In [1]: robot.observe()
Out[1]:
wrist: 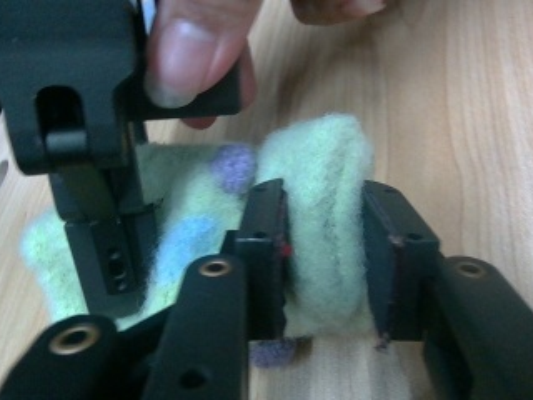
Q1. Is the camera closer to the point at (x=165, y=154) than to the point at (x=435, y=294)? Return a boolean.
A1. false

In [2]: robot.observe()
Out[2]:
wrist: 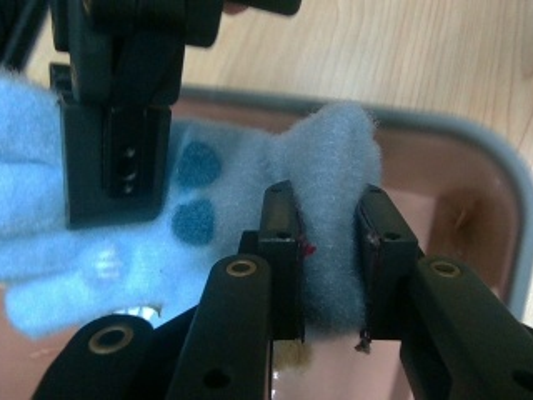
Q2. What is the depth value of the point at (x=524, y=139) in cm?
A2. 19.5

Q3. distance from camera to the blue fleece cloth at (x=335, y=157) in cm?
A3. 8.9

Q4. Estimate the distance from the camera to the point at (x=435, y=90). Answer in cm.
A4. 22.2

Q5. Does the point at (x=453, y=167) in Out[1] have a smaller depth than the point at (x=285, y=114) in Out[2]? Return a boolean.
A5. true

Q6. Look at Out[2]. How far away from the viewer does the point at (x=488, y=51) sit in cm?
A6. 21.4

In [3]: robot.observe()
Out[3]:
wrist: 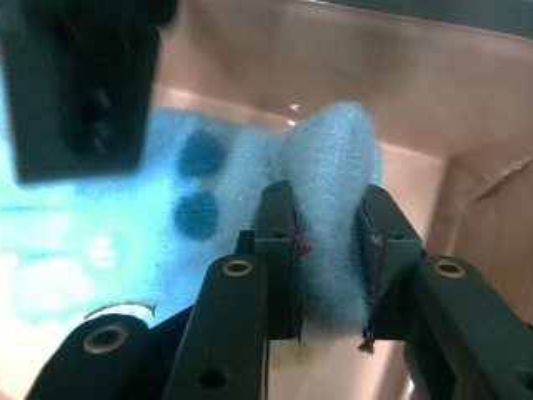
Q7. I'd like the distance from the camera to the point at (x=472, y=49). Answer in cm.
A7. 8.9

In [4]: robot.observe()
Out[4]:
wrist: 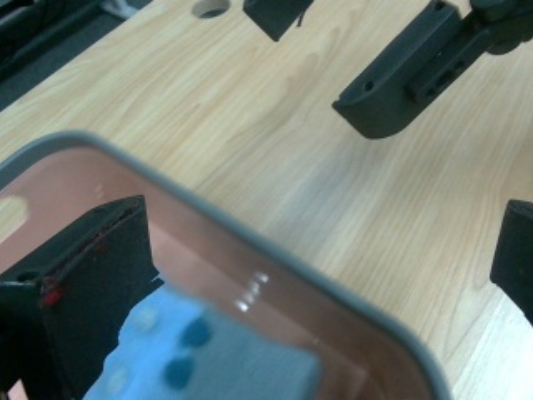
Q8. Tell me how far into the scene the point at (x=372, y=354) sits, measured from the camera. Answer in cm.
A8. 18.1

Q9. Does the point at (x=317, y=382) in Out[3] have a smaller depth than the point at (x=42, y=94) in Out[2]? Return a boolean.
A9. false

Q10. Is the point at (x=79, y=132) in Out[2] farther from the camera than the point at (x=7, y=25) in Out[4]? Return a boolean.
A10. false

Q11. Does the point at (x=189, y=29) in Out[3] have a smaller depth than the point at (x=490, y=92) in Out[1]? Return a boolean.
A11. false

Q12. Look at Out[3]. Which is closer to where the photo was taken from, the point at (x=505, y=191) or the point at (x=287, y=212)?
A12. point at (x=287, y=212)

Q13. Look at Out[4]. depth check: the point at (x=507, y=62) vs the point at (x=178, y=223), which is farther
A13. point at (x=507, y=62)

